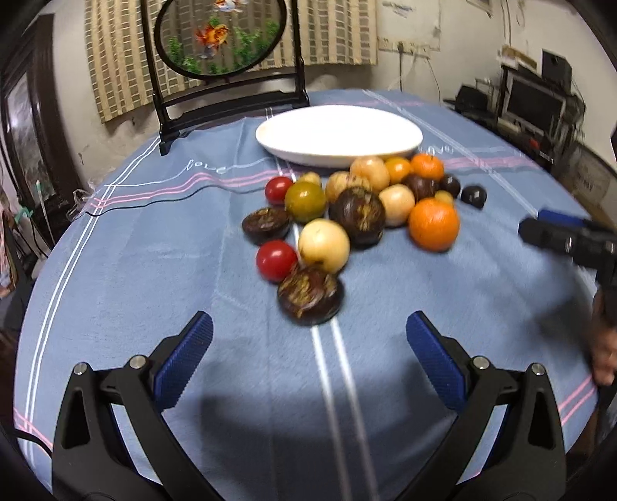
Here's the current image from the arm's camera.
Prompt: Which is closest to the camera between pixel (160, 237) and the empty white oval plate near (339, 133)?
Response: Pixel (160, 237), it seems.

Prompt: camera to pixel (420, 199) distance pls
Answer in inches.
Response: Roughly 7.9 inches.

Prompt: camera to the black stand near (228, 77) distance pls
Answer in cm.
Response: About 41.9 centimetres.

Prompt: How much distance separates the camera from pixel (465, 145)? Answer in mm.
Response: The depth is 335 millimetres.

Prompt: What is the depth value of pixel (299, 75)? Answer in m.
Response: About 0.451 metres from the camera.

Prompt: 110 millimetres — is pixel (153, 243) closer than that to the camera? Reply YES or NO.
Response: NO

